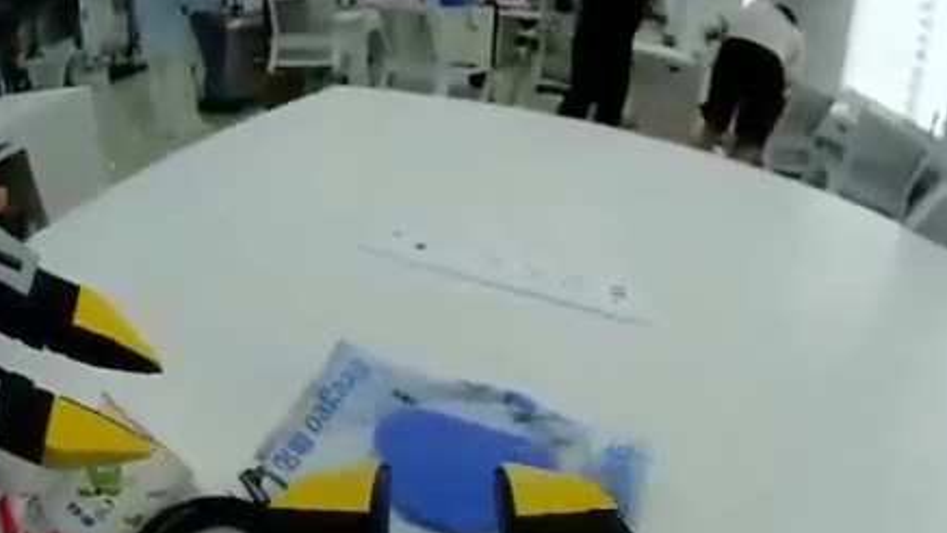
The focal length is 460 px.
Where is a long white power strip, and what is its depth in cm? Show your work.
Position in the image: (529, 276)
Endpoints: (380, 237), (646, 306)
Size in pixels = √((646 - 380)² + (306 - 237)²) = 275 px
True size ≈ 26.9 cm
Depth = focal length × true size / size in pixels = 460 × 26.9 / 275 = 45.0 cm
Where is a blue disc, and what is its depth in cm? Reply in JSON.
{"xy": [443, 458], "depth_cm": 24.5}
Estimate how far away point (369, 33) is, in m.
2.83
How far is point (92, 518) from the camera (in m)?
0.15
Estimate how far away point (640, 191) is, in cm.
59.5
